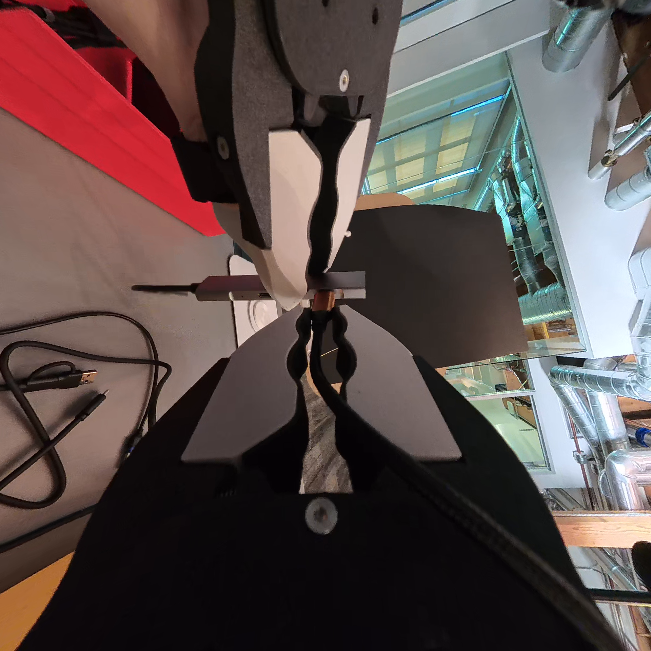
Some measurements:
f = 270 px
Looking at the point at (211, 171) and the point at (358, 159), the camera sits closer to the point at (211, 171).
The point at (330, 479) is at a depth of 280.8 centimeters.
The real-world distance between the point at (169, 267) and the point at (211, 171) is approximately 30.6 centimeters.
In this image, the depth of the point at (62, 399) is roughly 22.8 centimeters.
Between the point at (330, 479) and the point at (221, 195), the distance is 316.1 centimeters.
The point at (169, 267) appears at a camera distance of 36.1 centimeters.
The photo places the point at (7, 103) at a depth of 21.8 centimeters.
